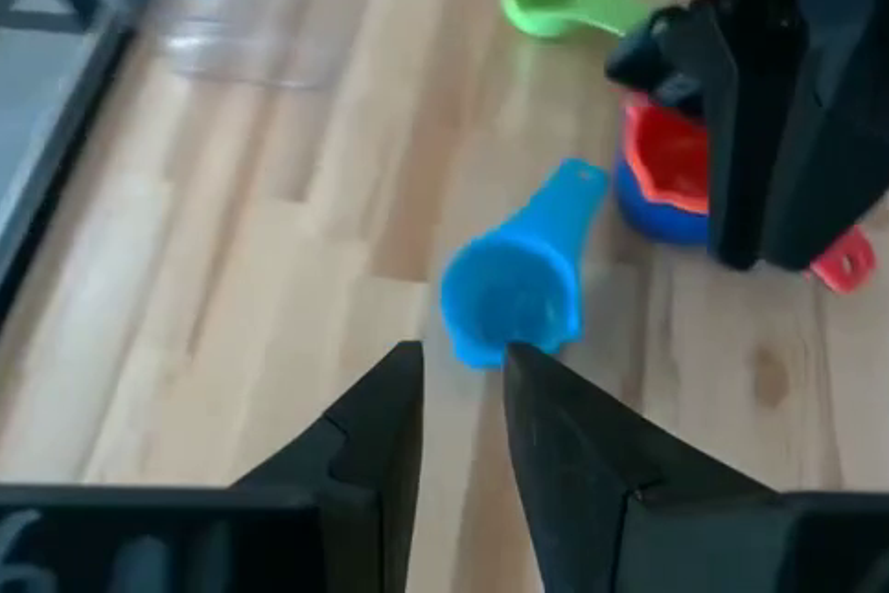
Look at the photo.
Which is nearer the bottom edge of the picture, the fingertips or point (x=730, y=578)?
Point (x=730, y=578).
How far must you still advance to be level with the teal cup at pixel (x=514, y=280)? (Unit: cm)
~23.7 cm.
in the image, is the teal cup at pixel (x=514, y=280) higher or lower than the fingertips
Higher.
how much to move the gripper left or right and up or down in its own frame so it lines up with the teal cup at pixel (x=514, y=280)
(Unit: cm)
Right by 4.8 cm, down by 7.5 cm.
